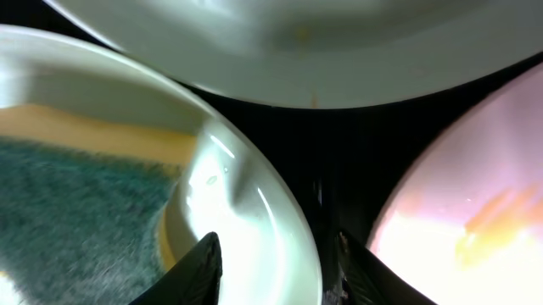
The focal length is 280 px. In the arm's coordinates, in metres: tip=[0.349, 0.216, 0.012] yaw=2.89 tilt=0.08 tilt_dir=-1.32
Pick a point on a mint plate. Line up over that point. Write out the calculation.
Mint plate: pixel (255, 221)
Where the gripper would land: (270, 223)
Gap right in the picture ≈ -0.005 m
Gap up in the picture ≈ 0.001 m
Picture right, in the arm's axes = (cos(yaw), sin(yaw)) = (cos(2.89), sin(2.89)) = (-0.969, 0.249)
Picture up, in the arm's axes = (-sin(yaw), cos(yaw)) = (-0.249, -0.969)
Move = gap right × picture right + gap up × picture up = -0.005 × (-0.969, 0.249) + 0.001 × (-0.249, -0.969) = (0.005, -0.002) m
New position = tip + move = (0.349, 0.216) + (0.005, -0.002) = (0.354, 0.214) m
Length of the move = √(0.005² + (-0.002)²) = 0.005 m
Already lined up (within 0.02 m)? 0.005 < 0.02, so yes
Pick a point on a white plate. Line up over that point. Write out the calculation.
White plate: pixel (458, 203)
Where the gripper would land: (270, 223)
Gap right in the picture ≈ 0.066 m
Gap up in the picture ≈ 0.016 m
Picture right, in the arm's axes = (cos(yaw), sin(yaw)) = (cos(2.89), sin(2.89)) = (-0.969, 0.249)
Picture up, in the arm's axes = (-sin(yaw), cos(yaw)) = (-0.249, -0.969)
Move = gap right × picture right + gap up × picture up = 0.066 × (-0.969, 0.249) + 0.016 × (-0.249, -0.969) = (-0.068, 0.001) m
New position = tip + move = (0.349, 0.216) + (-0.068, 0.001) = (0.281, 0.217) m
Length of the move = √((-0.068)² + 0.001²) = 0.068 m
Already lined up (within 0.02 m)? 0.068 ≥ 0.02, so no
